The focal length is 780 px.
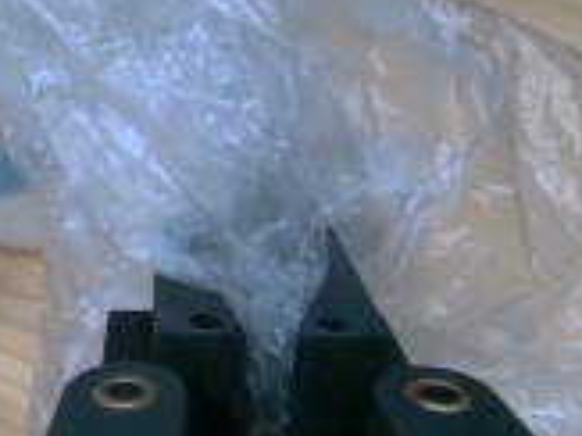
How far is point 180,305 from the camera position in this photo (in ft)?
0.289

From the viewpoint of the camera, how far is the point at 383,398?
0.075m

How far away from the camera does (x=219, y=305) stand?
0.292 ft

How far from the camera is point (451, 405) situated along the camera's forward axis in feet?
0.251

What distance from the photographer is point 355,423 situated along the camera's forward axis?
8.2 centimetres

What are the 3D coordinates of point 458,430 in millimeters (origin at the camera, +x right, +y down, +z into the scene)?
(14, 19, 71)

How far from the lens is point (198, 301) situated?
8.9cm

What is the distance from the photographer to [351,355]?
0.081 meters

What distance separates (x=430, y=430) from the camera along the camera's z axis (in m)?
0.070

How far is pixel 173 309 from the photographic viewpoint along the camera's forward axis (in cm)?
8.6
